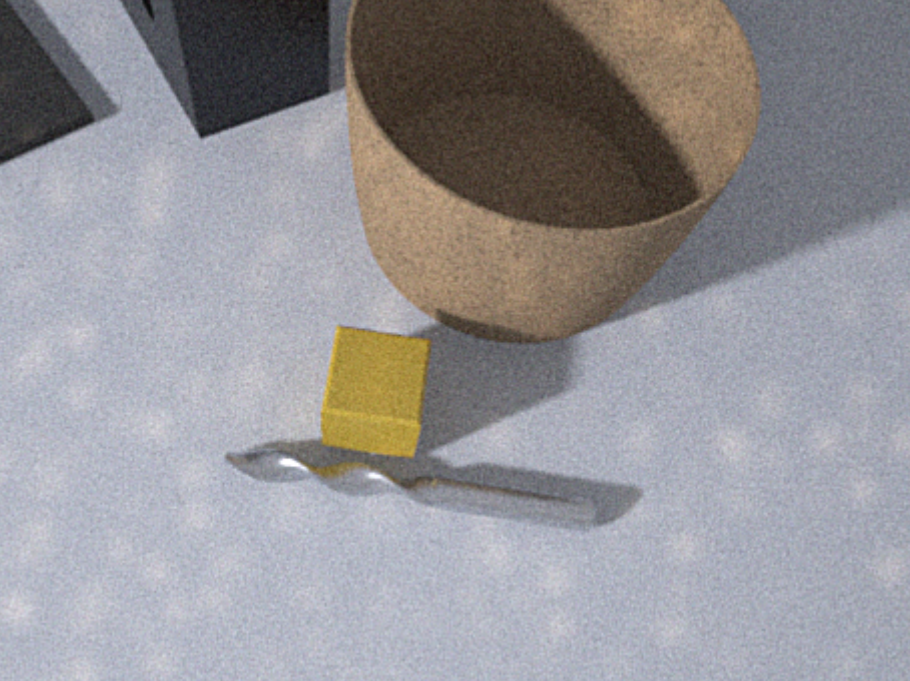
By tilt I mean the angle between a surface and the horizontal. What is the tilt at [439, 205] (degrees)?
Around 89 deg.
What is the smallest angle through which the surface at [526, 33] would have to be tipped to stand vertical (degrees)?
Around 6 deg.
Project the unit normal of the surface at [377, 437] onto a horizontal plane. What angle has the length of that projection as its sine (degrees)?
Around 90 deg.
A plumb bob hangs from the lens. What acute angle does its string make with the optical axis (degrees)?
Around 29 deg.
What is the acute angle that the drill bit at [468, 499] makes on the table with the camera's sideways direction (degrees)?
Around 7 deg.
